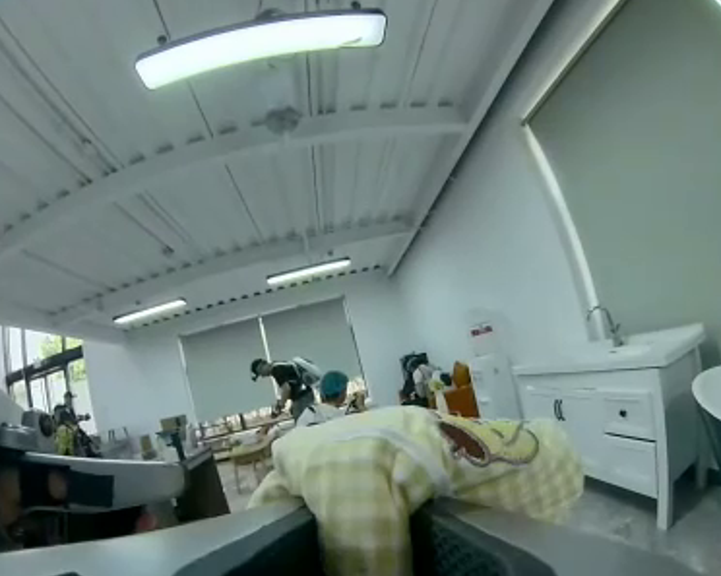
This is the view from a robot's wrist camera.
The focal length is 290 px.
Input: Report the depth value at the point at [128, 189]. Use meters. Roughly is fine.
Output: 1.9
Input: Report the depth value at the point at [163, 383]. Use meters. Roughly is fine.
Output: 4.2
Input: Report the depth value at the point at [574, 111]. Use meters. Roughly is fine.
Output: 1.6
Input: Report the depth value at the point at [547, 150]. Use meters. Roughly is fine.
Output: 1.9
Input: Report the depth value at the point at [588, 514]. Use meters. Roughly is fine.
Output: 0.9
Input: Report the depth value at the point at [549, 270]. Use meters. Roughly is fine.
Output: 2.0
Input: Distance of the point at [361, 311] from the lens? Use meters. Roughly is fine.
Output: 4.7
